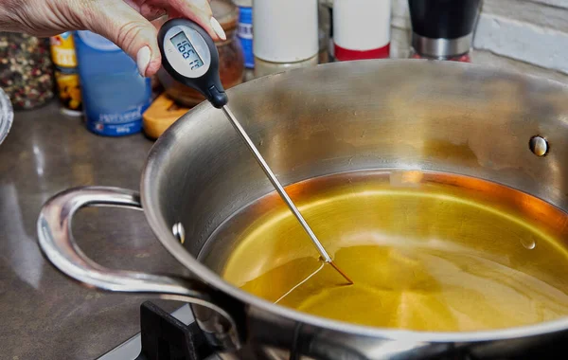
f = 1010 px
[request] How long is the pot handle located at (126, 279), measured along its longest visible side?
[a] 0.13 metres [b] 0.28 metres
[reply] [a]
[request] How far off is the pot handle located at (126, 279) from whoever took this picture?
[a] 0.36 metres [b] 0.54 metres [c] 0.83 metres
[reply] [b]
